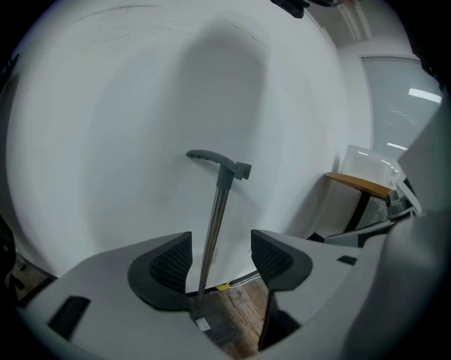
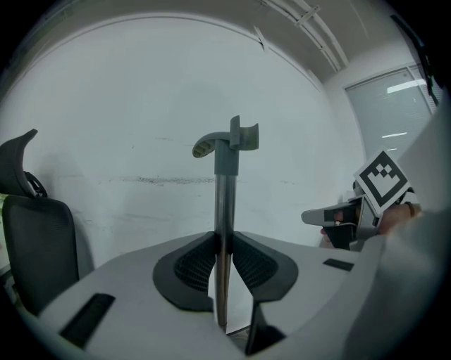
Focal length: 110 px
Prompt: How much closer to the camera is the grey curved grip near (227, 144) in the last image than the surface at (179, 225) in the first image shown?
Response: 12.9 cm

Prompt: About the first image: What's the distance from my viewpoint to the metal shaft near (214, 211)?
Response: 13.9 cm

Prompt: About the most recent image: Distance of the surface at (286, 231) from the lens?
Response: 38.0 cm

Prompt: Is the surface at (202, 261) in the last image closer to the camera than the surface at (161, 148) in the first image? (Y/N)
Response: Y

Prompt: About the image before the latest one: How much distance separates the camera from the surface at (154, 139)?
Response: 15.6 cm

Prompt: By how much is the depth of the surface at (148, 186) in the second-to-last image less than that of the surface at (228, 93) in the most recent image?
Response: 12.6 cm

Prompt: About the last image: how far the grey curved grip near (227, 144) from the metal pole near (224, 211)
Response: 6.1 cm

